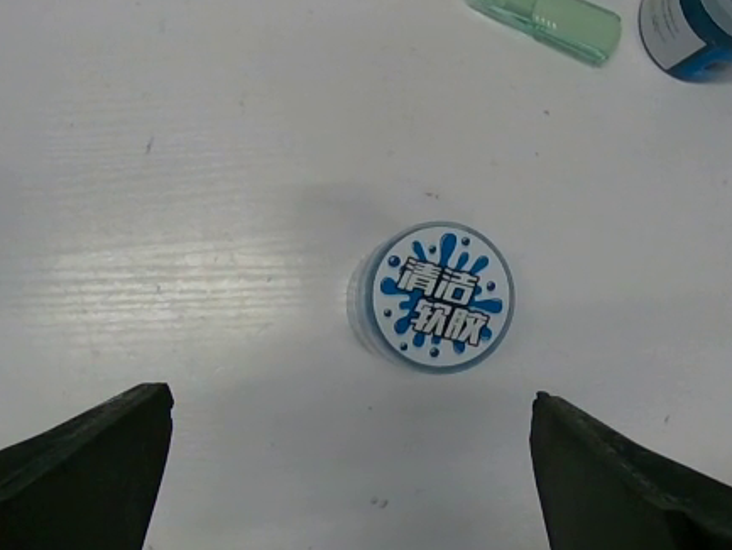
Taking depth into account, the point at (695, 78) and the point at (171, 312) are 30 centimetres apart.
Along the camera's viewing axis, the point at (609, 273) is 36 centimetres out.
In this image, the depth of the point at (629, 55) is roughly 37 centimetres.
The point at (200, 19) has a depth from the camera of 34 centimetres.
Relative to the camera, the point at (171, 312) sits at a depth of 33 centimetres.
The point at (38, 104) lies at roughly 33 centimetres from the camera.
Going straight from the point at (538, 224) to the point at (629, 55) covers 11 centimetres.
